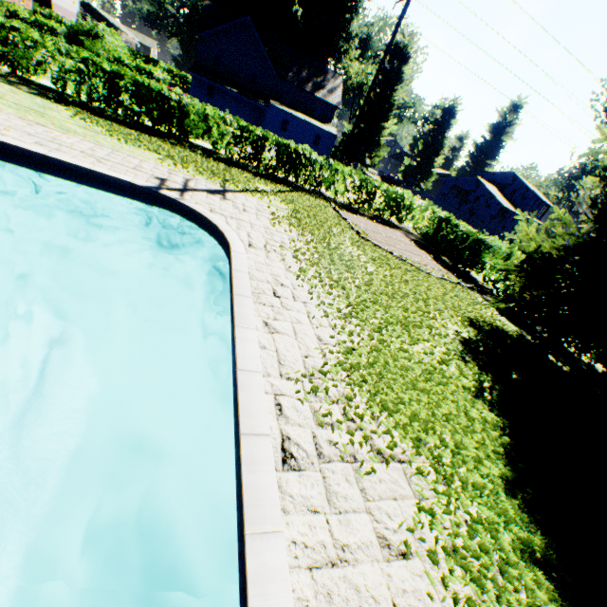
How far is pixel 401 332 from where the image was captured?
6.14 meters

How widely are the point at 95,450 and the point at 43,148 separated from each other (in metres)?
6.81

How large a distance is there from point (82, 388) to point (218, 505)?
158 inches

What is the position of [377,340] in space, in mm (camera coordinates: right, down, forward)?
(1339, 665, 5527)

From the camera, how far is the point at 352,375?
4.42 m

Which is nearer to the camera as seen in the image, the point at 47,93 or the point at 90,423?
the point at 90,423

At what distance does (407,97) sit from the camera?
7325 centimetres

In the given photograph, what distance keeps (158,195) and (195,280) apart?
2239 mm

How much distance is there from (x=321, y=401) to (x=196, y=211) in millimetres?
5753

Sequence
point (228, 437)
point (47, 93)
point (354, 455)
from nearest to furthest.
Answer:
point (354, 455), point (228, 437), point (47, 93)

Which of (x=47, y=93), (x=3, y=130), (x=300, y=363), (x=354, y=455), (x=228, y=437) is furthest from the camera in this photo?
(x=47, y=93)

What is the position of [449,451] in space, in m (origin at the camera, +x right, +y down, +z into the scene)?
(1.87, 1.90, 3.89)

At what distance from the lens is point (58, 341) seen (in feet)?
20.8

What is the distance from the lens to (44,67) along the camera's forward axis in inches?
469

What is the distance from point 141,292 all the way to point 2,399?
4.36 metres

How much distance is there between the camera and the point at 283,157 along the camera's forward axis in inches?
582

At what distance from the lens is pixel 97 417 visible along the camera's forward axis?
209 inches

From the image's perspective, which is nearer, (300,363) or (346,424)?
(346,424)

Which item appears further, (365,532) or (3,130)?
(3,130)

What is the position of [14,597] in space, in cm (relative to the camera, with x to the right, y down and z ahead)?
(-315, 320, 331)

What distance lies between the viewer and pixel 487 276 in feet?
40.9

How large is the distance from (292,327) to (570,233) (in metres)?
9.02

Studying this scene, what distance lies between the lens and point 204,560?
3.40 meters
